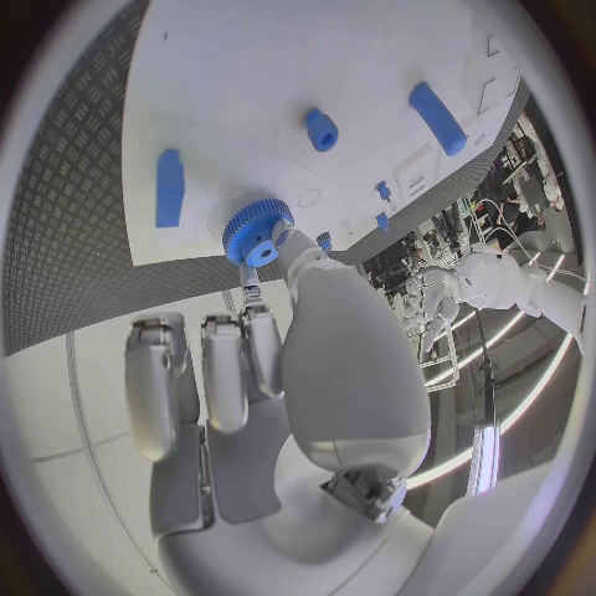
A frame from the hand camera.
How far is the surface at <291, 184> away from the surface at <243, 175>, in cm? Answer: 4.3 centimeters
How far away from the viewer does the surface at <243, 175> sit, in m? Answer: 0.098 meters
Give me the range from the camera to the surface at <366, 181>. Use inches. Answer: 6.3 inches
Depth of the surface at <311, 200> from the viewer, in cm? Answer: 15.6 centimeters
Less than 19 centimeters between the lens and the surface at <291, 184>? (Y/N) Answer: Y
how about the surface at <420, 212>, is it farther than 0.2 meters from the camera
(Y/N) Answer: Y
